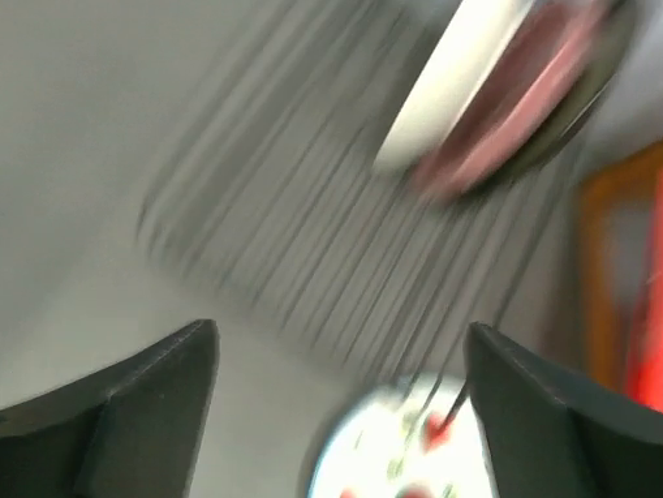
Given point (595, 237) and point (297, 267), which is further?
point (595, 237)

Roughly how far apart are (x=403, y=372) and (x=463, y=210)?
170 millimetres

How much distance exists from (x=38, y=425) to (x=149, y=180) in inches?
15.42

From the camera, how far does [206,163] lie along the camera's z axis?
450mm

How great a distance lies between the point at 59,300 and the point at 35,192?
0.291 feet

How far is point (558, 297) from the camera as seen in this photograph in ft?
1.677

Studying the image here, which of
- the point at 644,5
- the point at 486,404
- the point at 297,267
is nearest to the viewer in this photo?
the point at 486,404

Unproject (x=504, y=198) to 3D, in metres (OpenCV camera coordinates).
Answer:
(0.178, -0.051, 0.520)

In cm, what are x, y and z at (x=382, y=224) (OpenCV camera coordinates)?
(4.8, -2.2, 47.9)

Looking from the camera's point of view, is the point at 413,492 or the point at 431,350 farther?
the point at 431,350

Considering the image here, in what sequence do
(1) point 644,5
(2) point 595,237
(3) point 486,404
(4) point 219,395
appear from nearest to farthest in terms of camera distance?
(3) point 486,404, (1) point 644,5, (4) point 219,395, (2) point 595,237

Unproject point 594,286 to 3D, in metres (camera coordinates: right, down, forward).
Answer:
(0.272, 0.038, 0.515)

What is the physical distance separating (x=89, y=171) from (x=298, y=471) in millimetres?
300

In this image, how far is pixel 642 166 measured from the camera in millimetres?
476

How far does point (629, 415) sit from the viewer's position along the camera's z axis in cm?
7.6

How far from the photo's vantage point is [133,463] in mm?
91

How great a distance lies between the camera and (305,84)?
0.490 metres

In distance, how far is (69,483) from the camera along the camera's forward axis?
0.071 m

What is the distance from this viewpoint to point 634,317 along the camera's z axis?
0.517 metres

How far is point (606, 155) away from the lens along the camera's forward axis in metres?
0.567

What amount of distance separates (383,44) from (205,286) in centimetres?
30.1

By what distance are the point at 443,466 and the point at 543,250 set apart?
0.782ft
